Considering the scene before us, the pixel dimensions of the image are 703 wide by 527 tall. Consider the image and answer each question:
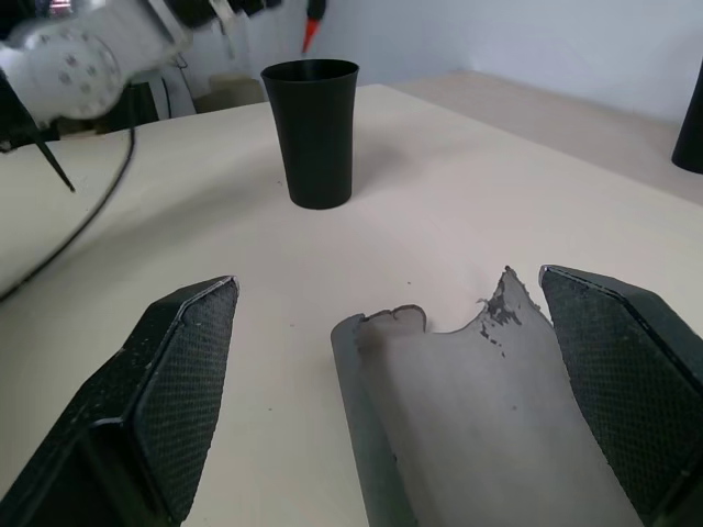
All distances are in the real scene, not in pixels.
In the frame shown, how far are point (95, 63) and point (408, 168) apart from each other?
0.301m

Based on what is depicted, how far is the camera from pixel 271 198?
42.6cm

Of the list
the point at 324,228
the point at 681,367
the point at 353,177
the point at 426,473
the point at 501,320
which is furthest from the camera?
the point at 353,177

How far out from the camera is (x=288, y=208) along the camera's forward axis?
40.8 cm

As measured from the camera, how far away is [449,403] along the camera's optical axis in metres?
0.222

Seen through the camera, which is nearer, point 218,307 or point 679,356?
point 679,356

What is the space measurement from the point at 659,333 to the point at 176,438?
2.96 inches

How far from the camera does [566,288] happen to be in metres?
0.091

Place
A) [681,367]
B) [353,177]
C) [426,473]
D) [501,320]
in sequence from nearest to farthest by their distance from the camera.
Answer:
[681,367] < [426,473] < [501,320] < [353,177]

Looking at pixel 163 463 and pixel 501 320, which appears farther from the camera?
pixel 501 320

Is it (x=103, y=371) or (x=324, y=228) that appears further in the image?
(x=324, y=228)

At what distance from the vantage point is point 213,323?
0.085 meters

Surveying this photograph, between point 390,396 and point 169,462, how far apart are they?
0.567 feet

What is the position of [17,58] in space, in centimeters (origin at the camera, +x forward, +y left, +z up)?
(26.1, 20.1, 12.5)

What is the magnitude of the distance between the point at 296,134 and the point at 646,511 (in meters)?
0.334

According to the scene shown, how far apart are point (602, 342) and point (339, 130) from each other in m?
0.321

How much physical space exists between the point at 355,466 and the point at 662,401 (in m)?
0.158

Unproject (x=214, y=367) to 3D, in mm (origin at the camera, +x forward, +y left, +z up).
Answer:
(84, 26, -20)

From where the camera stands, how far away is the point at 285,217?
393 mm

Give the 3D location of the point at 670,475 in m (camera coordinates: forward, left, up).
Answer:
(0.061, -0.046, -0.030)

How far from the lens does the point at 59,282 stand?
0.324 m

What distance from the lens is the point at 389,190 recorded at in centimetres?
43.2

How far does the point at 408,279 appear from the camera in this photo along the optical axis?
1.014 ft
